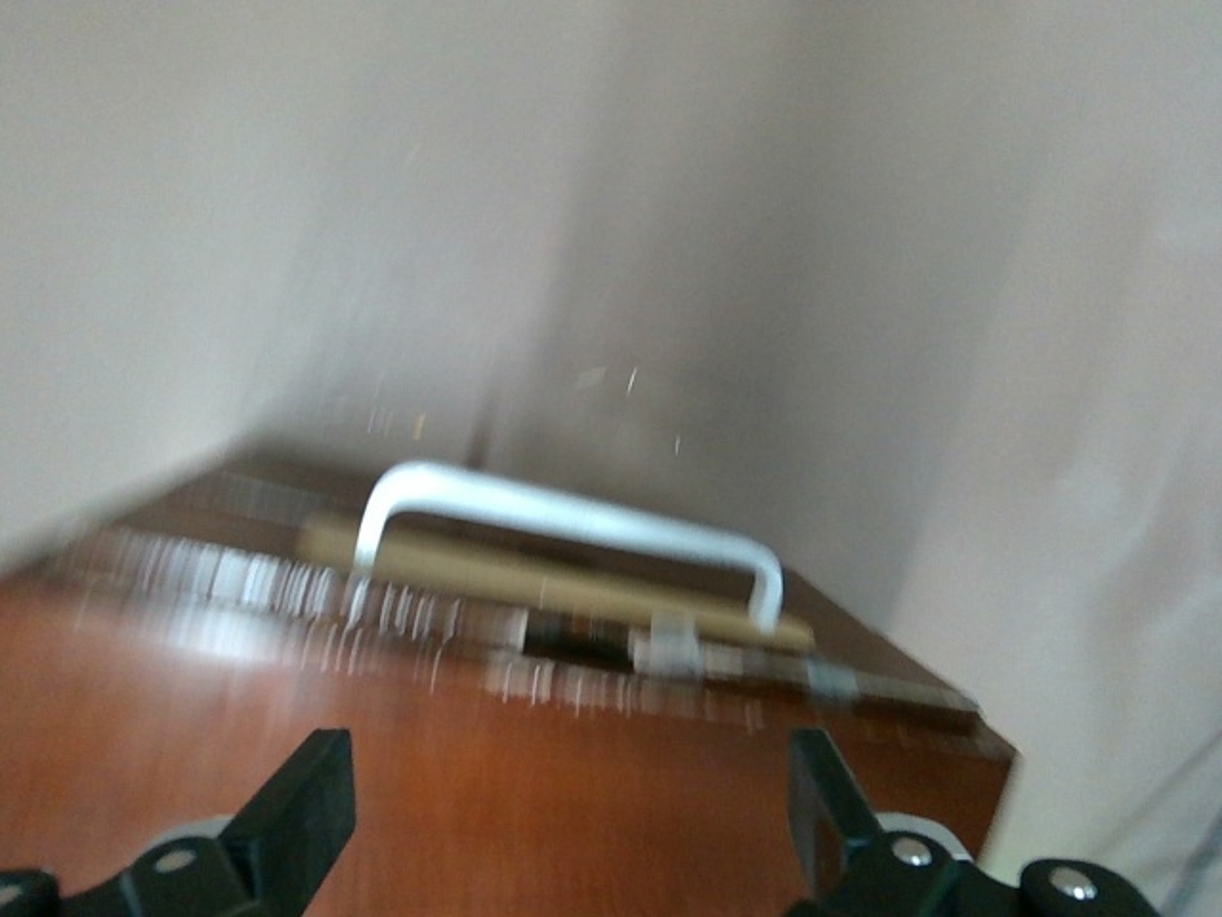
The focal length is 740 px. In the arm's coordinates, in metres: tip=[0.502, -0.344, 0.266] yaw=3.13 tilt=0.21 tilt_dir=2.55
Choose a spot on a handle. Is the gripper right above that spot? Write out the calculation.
Handle: at (434, 488)
Spot straight below the gripper: (535, 578)
Offset right in the image: about -0.035 m
Offset up in the image: about 0.034 m
Image right, in the arm's axes = (cos(yaw), sin(yaw)) = (cos(3.13), sin(3.13)) = (-1.000, 0.012)
Image up, in the arm's axes = (-sin(yaw), cos(yaw)) = (-0.012, -1.000)
Move = offset right * image right + offset up * image up = -0.035 * (-1.000, 0.012) + 0.034 * (-0.012, -1.000) = (0.035, -0.034) m
Goal = tip + move = (0.502, -0.344) + (0.035, -0.034) = (0.537, -0.378) m
Distance to move = sqrt(0.035^2 + (-0.034)^2) = 0.049 m
Lined up (within 0.02 m)? 0.049 >= 0.02, so no
